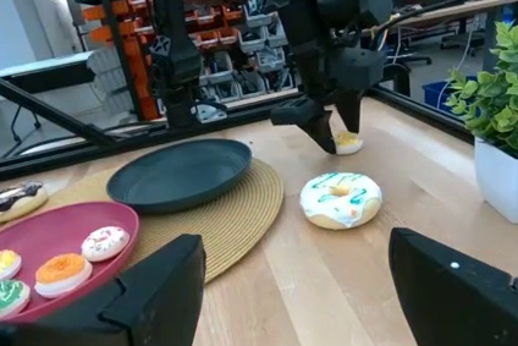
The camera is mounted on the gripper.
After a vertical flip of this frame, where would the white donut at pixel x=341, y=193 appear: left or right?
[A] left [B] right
B
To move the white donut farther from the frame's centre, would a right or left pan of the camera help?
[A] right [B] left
B
